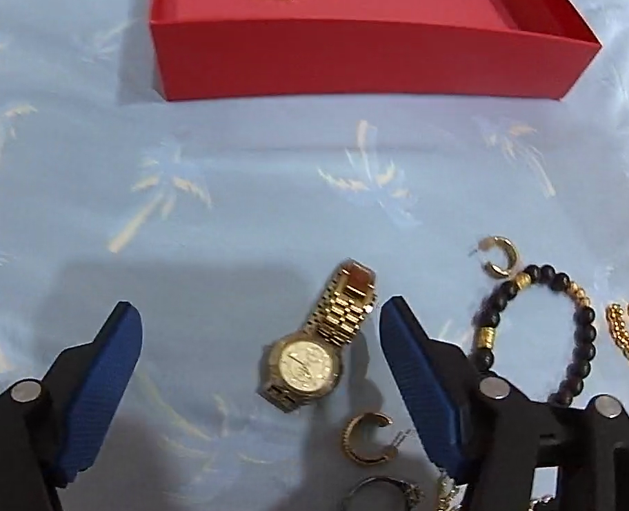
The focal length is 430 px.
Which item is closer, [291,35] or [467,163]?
[291,35]

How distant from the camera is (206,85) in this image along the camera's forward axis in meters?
0.173

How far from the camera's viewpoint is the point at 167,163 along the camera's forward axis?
0.162 m

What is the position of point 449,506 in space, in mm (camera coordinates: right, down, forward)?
(45, 81, 114)

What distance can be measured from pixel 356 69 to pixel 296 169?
0.187ft

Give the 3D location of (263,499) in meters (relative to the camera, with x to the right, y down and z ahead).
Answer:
(-0.012, 0.072, 0.109)

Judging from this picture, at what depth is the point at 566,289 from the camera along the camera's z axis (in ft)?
0.513

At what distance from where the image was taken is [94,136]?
6.44 inches

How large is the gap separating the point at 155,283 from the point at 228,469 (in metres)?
0.066

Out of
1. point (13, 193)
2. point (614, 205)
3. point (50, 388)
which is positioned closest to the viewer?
point (50, 388)

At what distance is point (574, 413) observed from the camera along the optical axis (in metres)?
0.076

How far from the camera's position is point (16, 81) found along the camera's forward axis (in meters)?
0.172

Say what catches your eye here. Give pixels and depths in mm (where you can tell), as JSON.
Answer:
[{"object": "gold hoop earring", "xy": [365, 438]}, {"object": "silver ring", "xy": [378, 503]}, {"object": "black bead bracelet", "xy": [540, 331]}, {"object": "red box", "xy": [367, 58], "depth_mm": 173}, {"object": "gold watch", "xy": [316, 345], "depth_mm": 129}]

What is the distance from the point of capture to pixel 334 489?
4.46 inches

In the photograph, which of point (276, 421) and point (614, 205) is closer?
point (276, 421)

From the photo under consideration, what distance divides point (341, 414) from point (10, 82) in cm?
22.5

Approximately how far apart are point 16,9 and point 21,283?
205 mm

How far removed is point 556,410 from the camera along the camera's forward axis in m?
0.077
